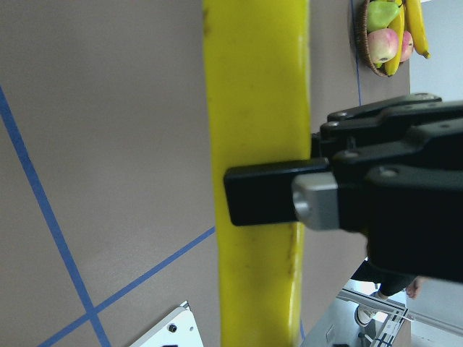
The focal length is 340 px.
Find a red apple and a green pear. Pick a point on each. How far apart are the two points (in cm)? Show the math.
Red apple: pixel (383, 40), depth ≈ 80.8 cm
Green pear: pixel (383, 12), depth ≈ 79.9 cm
Gap in the image plane ≈ 6.3 cm
Depth gap = 80.8 − 79.9 = 0.9 cm
Straight-line distance = √(gap in the image plane² + depth gap²) = √(6.3² + 0.9²) = 6.4 cm
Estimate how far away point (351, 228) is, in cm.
10.6
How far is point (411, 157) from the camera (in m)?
0.10
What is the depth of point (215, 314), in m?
0.59
